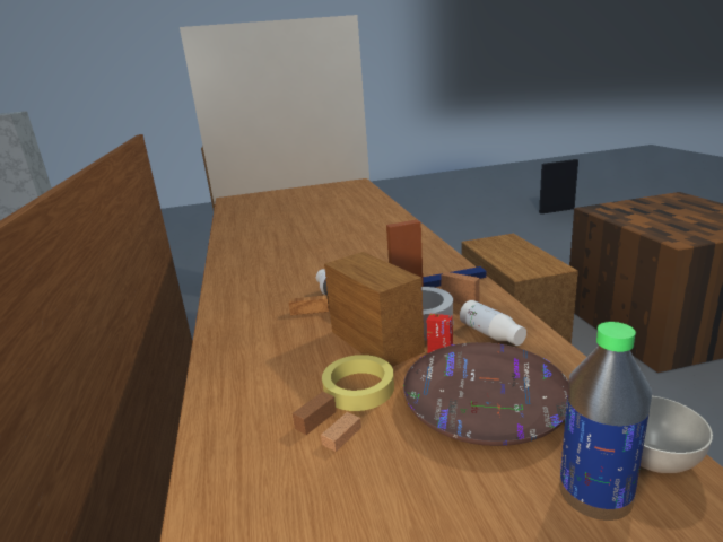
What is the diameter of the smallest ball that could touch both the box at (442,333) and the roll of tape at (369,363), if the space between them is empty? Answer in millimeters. 78
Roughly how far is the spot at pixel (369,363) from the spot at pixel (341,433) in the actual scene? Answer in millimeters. 150
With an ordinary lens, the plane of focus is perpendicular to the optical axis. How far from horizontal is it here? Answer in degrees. 68
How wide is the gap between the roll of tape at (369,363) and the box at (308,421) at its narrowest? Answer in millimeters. 7
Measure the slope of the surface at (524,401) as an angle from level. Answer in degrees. 0
